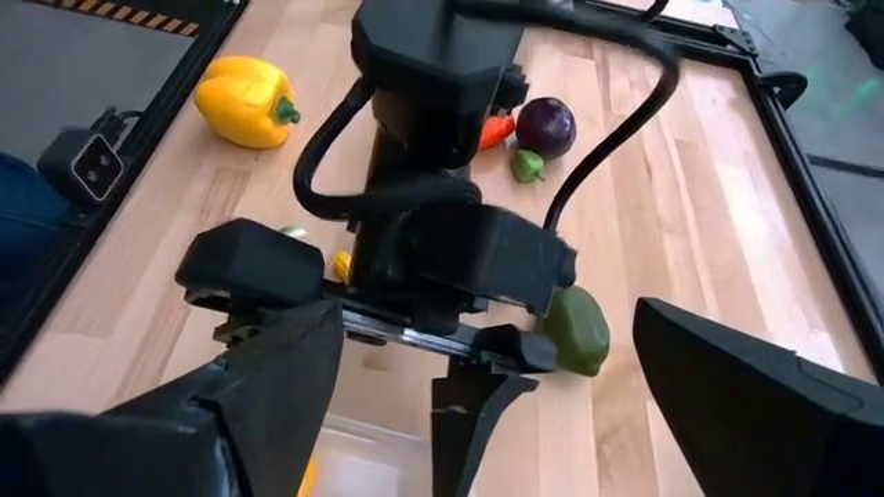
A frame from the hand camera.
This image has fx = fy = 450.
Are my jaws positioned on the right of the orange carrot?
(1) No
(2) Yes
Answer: (1)
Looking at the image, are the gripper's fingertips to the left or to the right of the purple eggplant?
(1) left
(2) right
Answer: (1)
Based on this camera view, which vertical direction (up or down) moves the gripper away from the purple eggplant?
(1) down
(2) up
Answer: (1)
